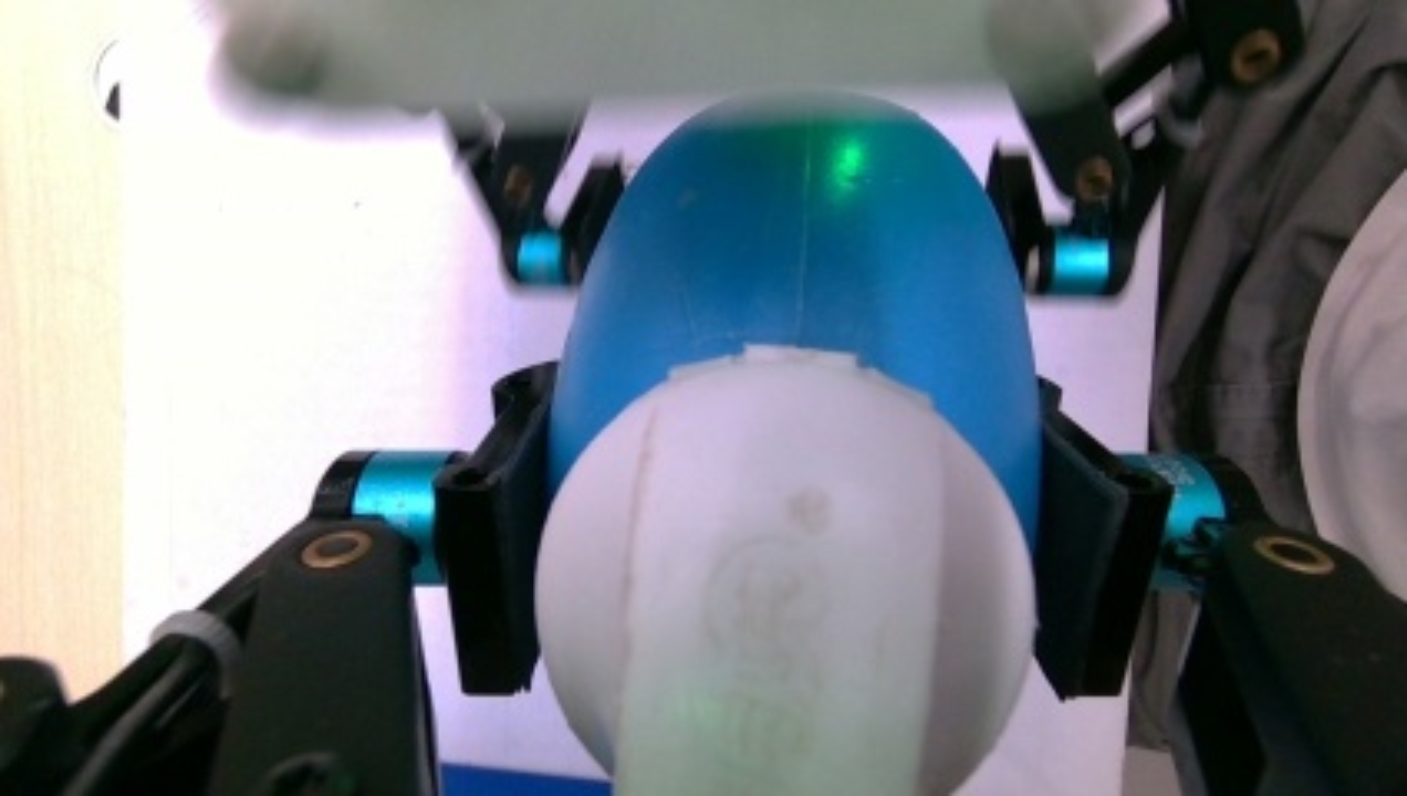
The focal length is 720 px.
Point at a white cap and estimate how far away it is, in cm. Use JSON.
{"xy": [788, 592], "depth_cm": 5.7}
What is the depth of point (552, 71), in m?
0.059
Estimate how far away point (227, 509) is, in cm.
36.6
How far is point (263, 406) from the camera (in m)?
0.362
